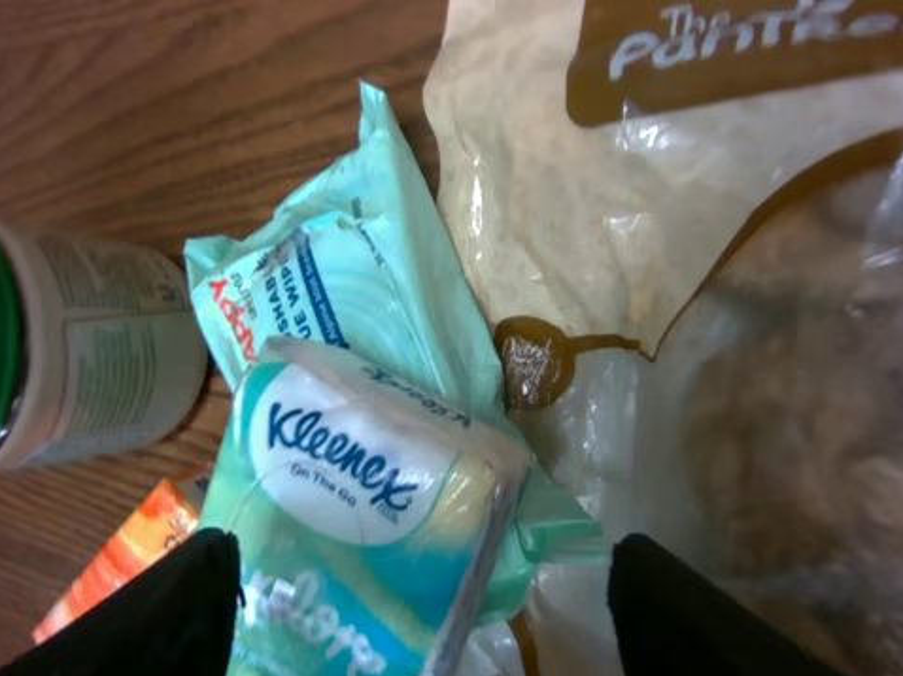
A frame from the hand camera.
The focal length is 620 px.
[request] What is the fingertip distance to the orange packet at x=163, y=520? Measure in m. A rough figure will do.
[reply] 0.10 m
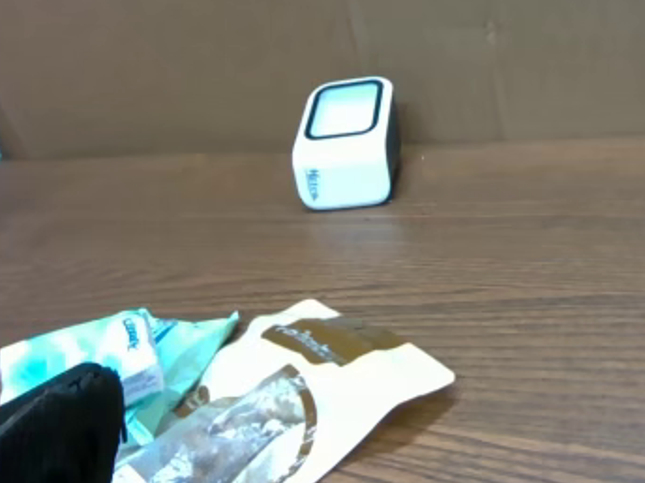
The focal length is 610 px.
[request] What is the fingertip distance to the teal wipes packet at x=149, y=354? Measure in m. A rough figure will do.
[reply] 0.28 m
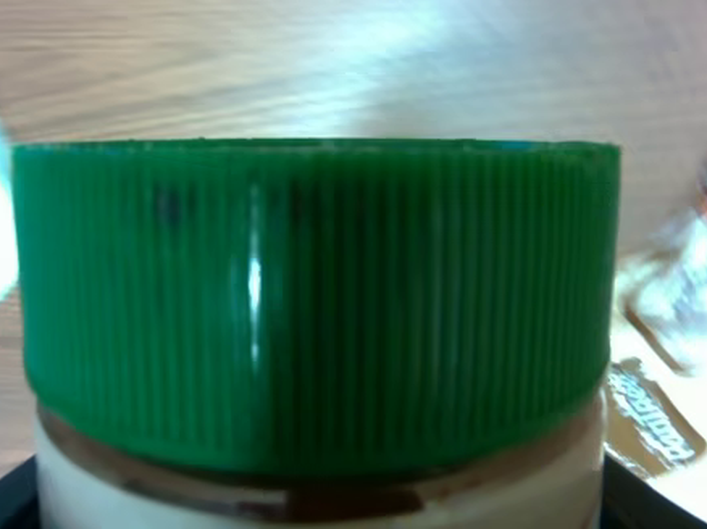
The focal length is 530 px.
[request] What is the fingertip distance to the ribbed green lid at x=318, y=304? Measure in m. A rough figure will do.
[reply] 0.05 m
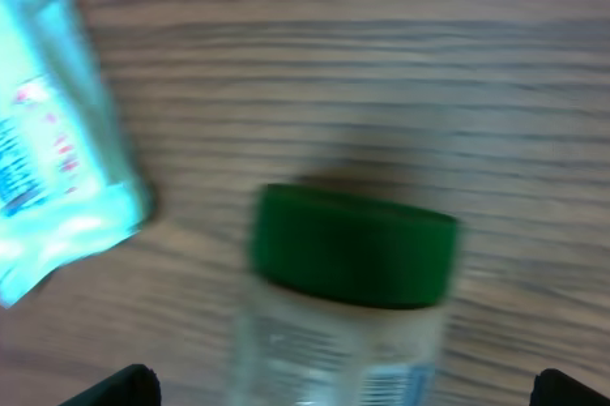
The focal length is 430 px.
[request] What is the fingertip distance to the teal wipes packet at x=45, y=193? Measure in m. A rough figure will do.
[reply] 0.13 m
